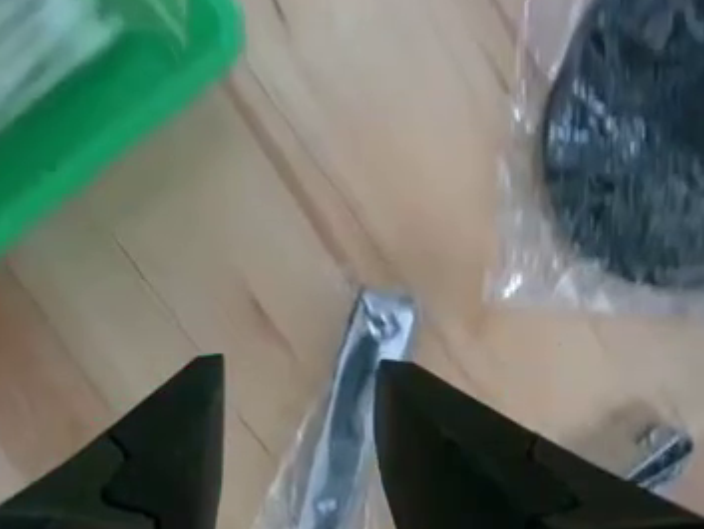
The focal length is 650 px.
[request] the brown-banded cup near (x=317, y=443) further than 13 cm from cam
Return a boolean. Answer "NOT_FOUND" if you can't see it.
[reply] NOT_FOUND
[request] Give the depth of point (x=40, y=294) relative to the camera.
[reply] 17.0 cm
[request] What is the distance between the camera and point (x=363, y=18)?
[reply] 17.3 cm
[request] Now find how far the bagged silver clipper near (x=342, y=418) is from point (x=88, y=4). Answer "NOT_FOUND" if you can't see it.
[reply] 12.5 cm
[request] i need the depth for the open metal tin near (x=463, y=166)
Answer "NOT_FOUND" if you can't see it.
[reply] NOT_FOUND
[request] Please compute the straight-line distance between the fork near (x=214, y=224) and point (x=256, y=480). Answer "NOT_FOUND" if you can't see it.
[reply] NOT_FOUND
